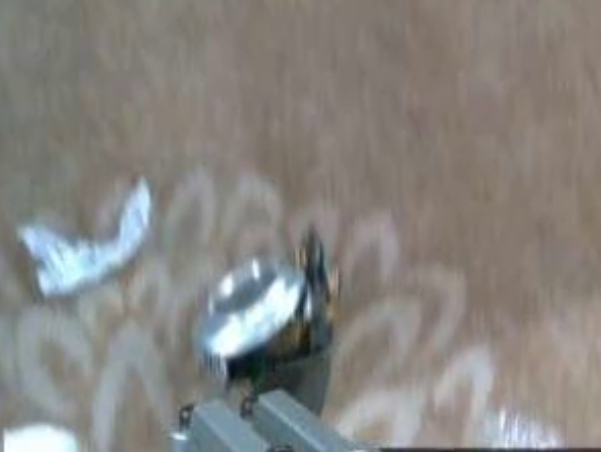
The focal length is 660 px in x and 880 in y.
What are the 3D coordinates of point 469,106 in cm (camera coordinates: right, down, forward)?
(12.8, -6.8, 48.5)

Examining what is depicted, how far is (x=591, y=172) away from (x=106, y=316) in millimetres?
330

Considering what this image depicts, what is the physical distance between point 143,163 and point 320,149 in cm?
12.1

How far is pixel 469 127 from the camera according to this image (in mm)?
477

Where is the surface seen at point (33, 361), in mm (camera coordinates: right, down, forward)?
(-150, 58, 432)

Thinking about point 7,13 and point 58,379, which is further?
point 7,13

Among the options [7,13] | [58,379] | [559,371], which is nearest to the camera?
[559,371]

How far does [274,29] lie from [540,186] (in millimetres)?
232

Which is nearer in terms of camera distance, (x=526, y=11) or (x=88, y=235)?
(x=88, y=235)

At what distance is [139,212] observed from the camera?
45.7cm

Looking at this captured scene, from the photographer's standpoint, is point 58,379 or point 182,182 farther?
point 182,182

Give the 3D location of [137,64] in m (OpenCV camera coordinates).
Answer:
(-0.119, -0.093, 0.533)

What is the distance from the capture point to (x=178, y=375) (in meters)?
0.417

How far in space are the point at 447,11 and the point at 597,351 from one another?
0.249 metres

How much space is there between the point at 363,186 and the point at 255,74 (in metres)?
0.116

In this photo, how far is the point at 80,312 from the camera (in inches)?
17.44

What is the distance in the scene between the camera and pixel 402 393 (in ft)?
1.294

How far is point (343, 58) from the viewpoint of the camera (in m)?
0.518

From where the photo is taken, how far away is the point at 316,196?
464 mm

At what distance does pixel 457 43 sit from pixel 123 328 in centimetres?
28.7

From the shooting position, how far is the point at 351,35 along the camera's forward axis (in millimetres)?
528

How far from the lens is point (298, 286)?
0.377 meters

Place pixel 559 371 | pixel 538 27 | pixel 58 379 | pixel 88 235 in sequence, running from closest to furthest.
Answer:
pixel 559 371 < pixel 58 379 < pixel 88 235 < pixel 538 27
